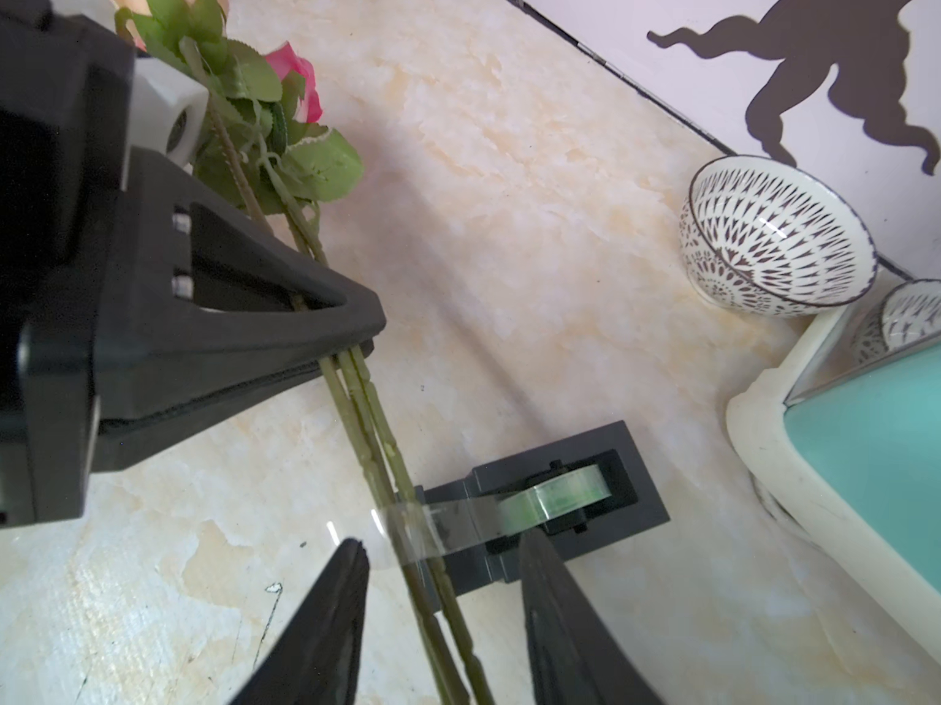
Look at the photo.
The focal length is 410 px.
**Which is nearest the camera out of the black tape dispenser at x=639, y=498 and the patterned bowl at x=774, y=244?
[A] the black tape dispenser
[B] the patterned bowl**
[A] the black tape dispenser

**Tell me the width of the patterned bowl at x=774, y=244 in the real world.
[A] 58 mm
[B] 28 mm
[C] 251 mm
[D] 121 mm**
[D] 121 mm

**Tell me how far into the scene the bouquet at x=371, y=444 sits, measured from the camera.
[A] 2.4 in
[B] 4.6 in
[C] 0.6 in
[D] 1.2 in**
[B] 4.6 in

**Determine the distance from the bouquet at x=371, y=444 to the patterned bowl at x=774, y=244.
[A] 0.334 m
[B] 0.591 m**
[A] 0.334 m

